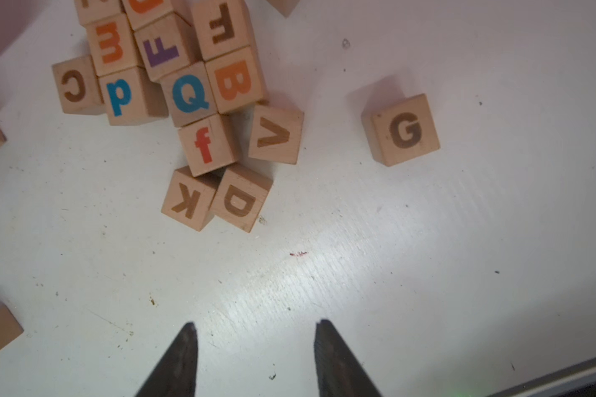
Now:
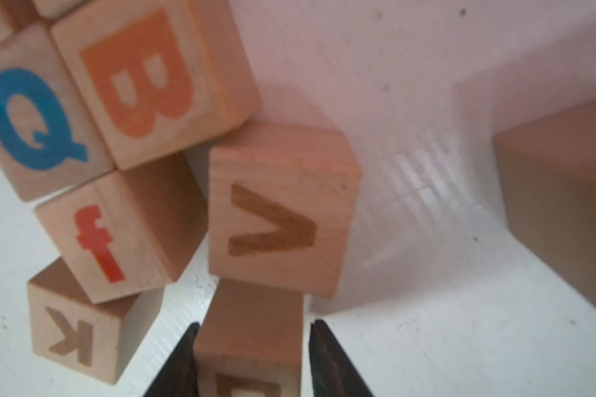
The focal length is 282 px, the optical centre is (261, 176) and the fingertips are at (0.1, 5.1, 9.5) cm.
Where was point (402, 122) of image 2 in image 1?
[326, 109]
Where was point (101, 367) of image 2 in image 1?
[197, 219]
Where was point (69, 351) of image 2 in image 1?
[182, 209]
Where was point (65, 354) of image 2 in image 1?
[179, 211]
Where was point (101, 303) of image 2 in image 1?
[199, 176]
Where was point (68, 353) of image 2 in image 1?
[181, 210]
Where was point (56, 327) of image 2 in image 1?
[180, 195]
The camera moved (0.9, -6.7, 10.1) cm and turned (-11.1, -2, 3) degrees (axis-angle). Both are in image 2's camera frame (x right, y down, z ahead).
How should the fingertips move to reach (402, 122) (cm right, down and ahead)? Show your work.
Same point in image 1: (326, 109)
Lens distortion: small
Without the rotation = (326, 109) rotated by (11.1, 2, -3) degrees = (336, 43)
Parallax in y = 43 − 122 = -79 px
Pixels from centre = 43 − 176 = -133 px
Depth = (focal length × move down − pixels from centre × move ahead) ÷ parallax = (282 × (-6.7) − (-133) × 10.1) ÷ (-79) = (-1889.4 − (-1343.3)) ÷ (-79) = -546.1 ÷ (-79) = 6.9 cm
Right of the camera = (x − centre x) × depth ÷ focal length = (402 − 261) × 6.9 ÷ 282 = 3.5 cm
Down from the camera = (y − centre y) × depth ÷ focal length = (122 − 176) × 6.9 ÷ 282 = -1.3 cm
Offset = (right, down, depth) − fingertips = (3.5, -1.3, 6.9) − (0.1, 5.1, 9.5) = (3.4, -6.4, -2.6) cm
Is that point where the fingertips would close? no
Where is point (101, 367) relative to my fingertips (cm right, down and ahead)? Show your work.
Same point in image 1: (197, 219)
Lens distortion: small
Without the rotation = (197, 219) rotated by (11.1, 2, -3) degrees = (209, 167)
Parallax in y = 167 − 367 = -200 px
Pixels from centre = 167 − 176 = -9 px
Depth = (focal length × move down − pixels from centre × move ahead) ÷ parallax = (282 × (-6.7) − (-9) × 10.1) ÷ (-200) = (-1889.4 − (-90.9)) ÷ (-200) = -1798.5 ÷ (-200) = 9.0 cm
Right of the camera ≈ -5.1 cm
Down from the camera ≈ 5.7 cm
Offset = (right, down, depth) − fingertips = (-5.1, 5.7, 9.0) − (0.1, 5.1, 9.5) = (-5.2, 0.6, -0.5) cm
Is that point where the fingertips would close? no
